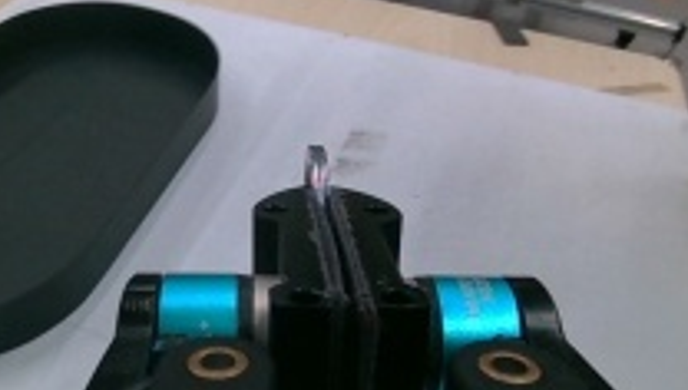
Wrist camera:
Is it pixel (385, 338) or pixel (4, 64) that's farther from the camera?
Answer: Pixel (4, 64).
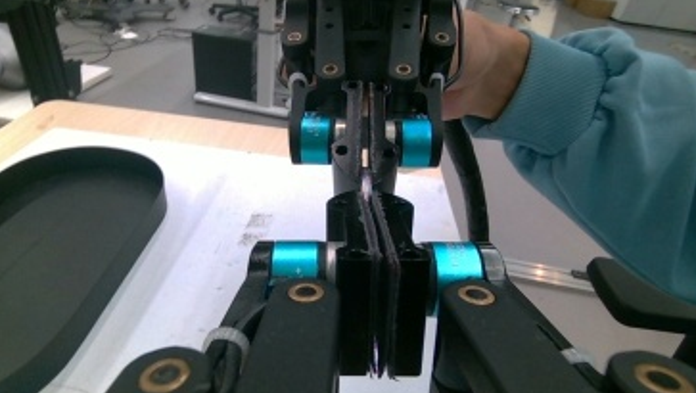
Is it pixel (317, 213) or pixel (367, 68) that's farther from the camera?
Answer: Pixel (317, 213).
